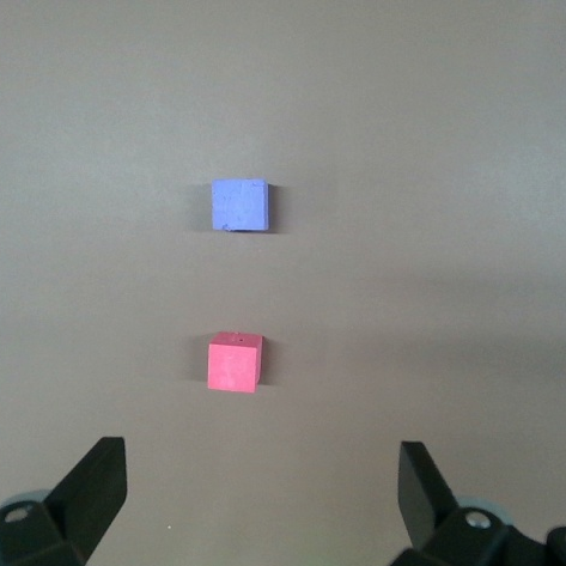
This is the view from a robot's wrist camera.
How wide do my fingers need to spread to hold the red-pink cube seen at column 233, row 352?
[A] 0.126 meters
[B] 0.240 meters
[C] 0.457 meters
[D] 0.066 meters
D
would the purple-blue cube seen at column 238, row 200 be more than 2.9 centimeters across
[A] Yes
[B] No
A
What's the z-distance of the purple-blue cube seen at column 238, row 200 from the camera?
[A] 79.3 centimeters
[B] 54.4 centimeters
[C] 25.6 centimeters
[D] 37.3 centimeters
B
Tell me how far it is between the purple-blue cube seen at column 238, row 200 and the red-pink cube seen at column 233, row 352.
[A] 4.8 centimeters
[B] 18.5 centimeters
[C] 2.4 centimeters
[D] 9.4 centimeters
B
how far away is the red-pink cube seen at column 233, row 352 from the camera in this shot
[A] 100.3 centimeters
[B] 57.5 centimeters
B
